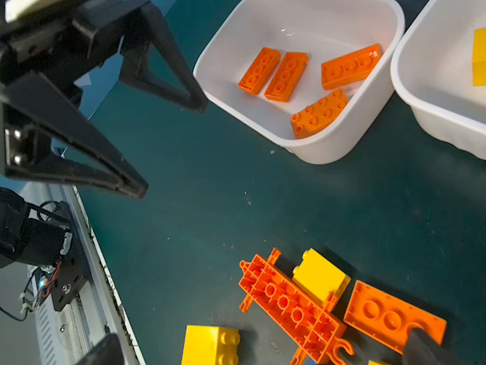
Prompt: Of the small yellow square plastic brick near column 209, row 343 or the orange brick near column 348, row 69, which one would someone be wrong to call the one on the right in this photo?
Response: the small yellow square plastic brick

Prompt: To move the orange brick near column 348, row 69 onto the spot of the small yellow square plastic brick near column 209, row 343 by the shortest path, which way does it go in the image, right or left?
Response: left

